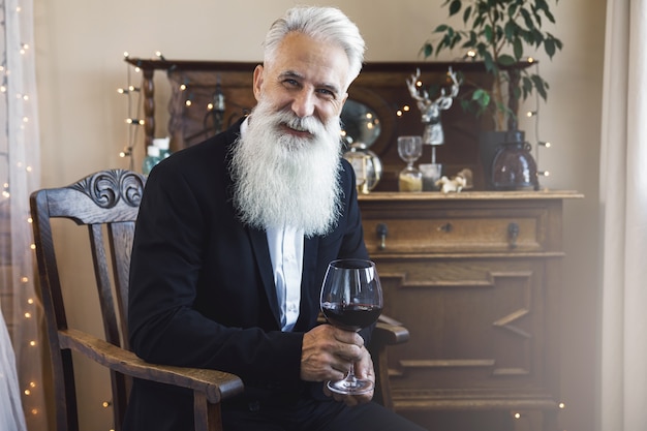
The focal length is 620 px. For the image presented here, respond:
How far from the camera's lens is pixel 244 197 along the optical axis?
1561 millimetres

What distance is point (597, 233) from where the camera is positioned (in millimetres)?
2947

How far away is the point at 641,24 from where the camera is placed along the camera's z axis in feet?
7.80

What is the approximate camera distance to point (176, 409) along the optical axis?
147 centimetres

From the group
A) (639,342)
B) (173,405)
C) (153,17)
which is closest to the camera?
(173,405)

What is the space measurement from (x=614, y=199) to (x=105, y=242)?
2.40 meters

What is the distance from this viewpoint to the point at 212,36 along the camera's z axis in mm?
2967

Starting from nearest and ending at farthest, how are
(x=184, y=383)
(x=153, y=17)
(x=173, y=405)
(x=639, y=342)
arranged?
(x=184, y=383)
(x=173, y=405)
(x=639, y=342)
(x=153, y=17)

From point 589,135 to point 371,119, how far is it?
108 centimetres

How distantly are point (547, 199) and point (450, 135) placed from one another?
65 cm

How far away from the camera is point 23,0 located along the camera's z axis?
8.46 feet

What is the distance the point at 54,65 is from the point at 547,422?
275 centimetres

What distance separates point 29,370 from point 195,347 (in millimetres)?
1541

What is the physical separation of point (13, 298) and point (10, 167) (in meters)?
0.53

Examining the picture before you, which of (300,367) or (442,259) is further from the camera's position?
(442,259)

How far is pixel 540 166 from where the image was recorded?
119 inches

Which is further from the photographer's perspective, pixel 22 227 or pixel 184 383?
pixel 22 227

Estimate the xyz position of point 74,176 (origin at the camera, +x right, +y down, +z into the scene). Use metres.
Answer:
(-1.21, -0.19, 3.00)

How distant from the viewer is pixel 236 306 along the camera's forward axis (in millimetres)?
1539

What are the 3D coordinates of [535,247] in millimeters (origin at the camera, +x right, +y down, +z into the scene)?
(843, 127, 2451)

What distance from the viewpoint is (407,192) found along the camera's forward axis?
2498 mm

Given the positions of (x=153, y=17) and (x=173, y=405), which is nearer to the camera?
(x=173, y=405)

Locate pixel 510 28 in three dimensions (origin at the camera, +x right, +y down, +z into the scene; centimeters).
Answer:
(79, -79, 262)
